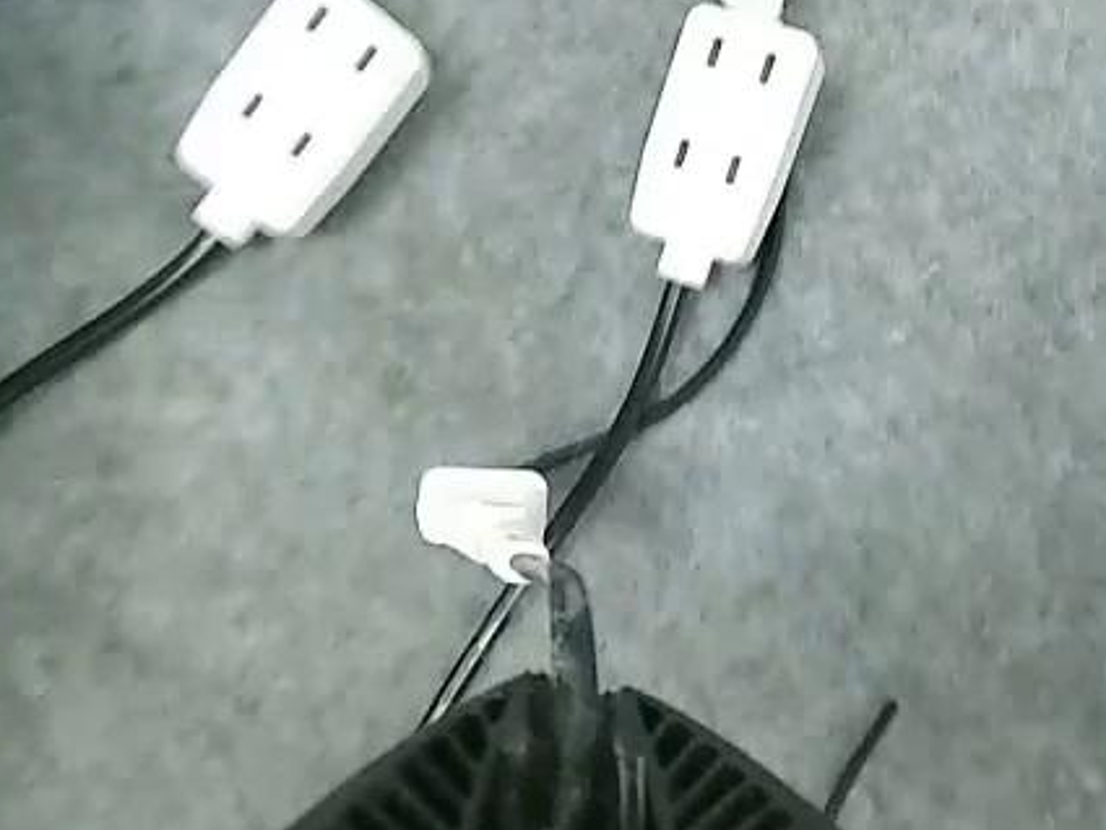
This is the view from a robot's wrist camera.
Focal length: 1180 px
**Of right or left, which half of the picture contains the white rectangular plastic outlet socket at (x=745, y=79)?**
right

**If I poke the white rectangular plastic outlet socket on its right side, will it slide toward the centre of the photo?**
yes

